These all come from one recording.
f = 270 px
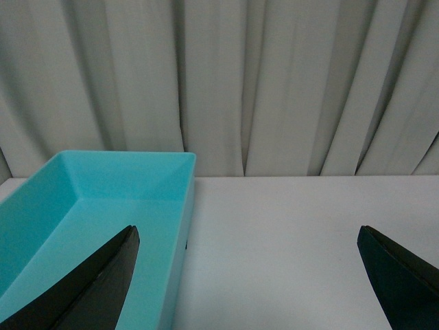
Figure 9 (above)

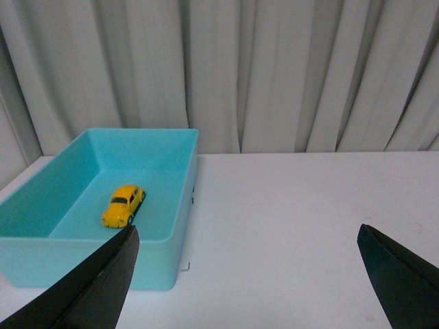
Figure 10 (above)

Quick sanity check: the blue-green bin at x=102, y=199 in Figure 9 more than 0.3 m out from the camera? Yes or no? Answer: yes
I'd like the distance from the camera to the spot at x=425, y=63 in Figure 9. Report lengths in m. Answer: 0.445 m
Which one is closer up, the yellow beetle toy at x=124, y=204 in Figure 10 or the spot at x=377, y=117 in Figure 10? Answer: the yellow beetle toy at x=124, y=204 in Figure 10
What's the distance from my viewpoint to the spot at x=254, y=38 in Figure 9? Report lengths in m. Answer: 0.438 m
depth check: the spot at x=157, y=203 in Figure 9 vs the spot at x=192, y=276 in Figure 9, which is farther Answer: the spot at x=157, y=203 in Figure 9
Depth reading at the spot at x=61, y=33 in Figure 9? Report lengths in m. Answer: 0.411 m
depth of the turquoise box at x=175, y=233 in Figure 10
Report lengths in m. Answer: 0.317 m
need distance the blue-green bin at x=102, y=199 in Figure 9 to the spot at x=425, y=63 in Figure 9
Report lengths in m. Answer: 0.605 m
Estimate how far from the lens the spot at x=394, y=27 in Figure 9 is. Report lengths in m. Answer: 0.416 m
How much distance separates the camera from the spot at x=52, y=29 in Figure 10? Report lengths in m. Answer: 0.516 m
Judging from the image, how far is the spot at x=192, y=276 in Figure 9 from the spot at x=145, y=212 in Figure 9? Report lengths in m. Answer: 0.156 m
